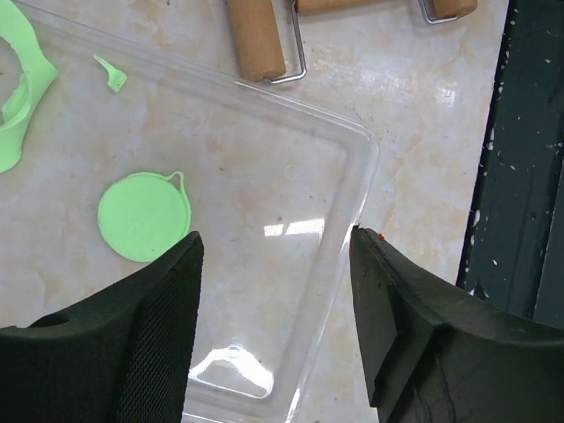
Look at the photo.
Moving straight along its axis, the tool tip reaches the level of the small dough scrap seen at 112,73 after 17.8 cm.
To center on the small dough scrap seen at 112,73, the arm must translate left.
